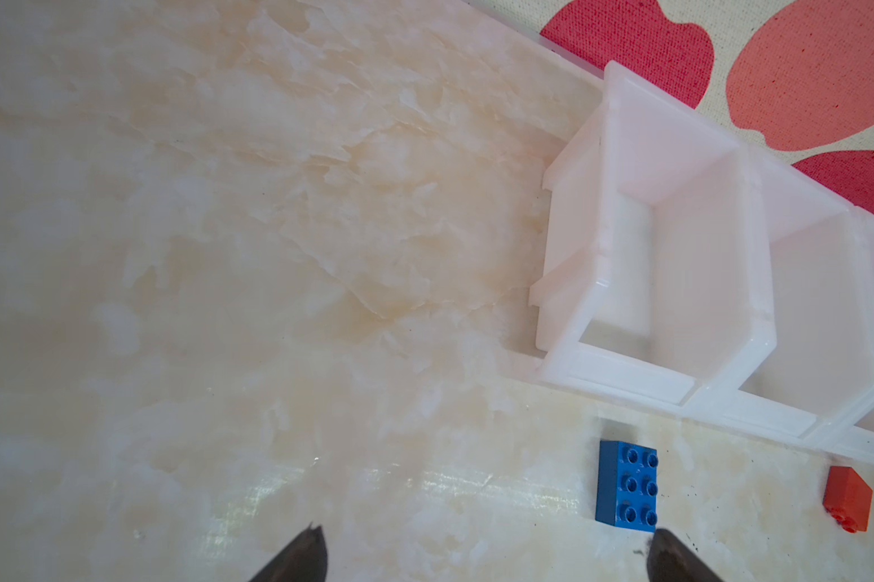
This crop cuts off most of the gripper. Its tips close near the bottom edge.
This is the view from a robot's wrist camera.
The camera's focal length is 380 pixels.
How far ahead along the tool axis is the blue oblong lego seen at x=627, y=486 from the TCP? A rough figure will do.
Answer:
About 11 cm.
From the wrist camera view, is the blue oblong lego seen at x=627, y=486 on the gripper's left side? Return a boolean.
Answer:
False
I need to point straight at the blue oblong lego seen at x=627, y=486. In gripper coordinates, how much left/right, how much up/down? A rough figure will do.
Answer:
9 cm right / 10 cm down.
